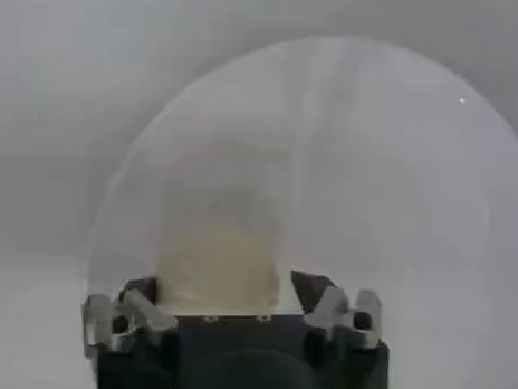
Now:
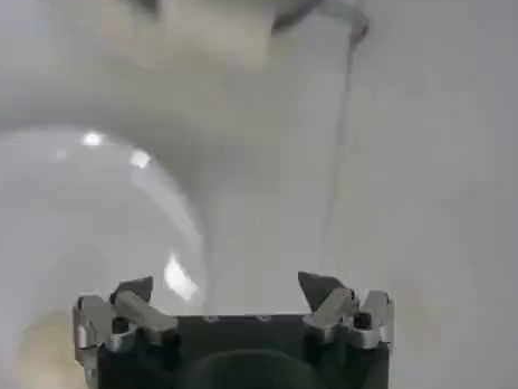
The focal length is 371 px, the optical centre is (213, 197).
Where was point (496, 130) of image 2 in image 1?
out of view
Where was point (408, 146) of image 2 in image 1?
out of view
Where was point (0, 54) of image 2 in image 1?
out of view
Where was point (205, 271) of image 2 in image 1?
out of view
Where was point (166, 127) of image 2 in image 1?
[459, 55]
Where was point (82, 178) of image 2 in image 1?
[345, 142]
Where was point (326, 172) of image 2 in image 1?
out of view
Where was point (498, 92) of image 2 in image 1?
out of view
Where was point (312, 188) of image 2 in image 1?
out of view
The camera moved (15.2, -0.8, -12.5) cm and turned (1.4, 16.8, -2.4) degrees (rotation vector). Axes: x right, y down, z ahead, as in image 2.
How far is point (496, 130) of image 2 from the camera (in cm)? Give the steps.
Match in image 1: out of view, so can't triangulate
Depth by eye ≈ 63.8 cm
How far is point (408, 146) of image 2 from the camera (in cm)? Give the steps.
Match in image 1: out of view, so can't triangulate
Depth by eye ≈ 57.8 cm
